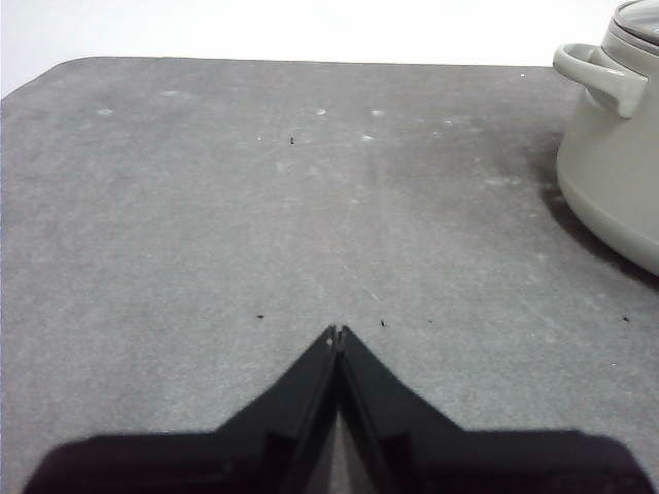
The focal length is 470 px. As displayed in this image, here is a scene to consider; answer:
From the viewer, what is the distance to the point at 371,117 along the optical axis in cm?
53.1

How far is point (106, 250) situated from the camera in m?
0.327

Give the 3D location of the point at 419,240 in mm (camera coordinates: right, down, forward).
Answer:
(61, -5, 346)

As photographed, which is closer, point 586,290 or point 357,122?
point 586,290

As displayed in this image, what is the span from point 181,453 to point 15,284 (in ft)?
1.003

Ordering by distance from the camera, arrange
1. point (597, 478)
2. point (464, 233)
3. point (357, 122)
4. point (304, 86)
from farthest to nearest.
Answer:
point (304, 86) > point (357, 122) > point (464, 233) > point (597, 478)

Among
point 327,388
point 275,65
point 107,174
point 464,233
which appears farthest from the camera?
point 275,65

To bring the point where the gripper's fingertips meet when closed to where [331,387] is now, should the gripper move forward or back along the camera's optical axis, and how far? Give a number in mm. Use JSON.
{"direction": "back", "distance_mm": 23}

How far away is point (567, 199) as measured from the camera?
357 millimetres

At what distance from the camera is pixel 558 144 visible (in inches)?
19.01

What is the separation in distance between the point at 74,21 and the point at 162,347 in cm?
63.7

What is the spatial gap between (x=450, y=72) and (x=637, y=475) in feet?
2.249

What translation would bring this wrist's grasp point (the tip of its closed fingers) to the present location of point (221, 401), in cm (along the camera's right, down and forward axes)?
(-5.7, 5.0, 10.1)

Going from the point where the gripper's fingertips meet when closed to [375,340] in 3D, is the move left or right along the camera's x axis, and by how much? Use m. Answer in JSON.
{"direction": "right", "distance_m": 0.022}

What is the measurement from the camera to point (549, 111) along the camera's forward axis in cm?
55.6

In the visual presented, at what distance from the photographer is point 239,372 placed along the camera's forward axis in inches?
9.79

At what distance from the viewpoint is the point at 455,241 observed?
0.346 meters

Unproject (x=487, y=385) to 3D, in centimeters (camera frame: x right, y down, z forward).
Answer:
(7.9, 7.2, 24.6)

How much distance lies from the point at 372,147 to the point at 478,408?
29.8 centimetres

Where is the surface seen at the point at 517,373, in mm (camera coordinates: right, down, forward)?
(97, 68, 252)

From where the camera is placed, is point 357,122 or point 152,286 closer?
point 152,286

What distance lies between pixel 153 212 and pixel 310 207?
12.2cm

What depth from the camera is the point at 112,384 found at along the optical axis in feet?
0.789

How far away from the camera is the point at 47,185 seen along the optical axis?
39.4 cm

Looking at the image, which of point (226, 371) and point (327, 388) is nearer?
point (327, 388)

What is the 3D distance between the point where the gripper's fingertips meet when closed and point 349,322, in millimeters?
147

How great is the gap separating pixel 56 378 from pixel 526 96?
582 millimetres
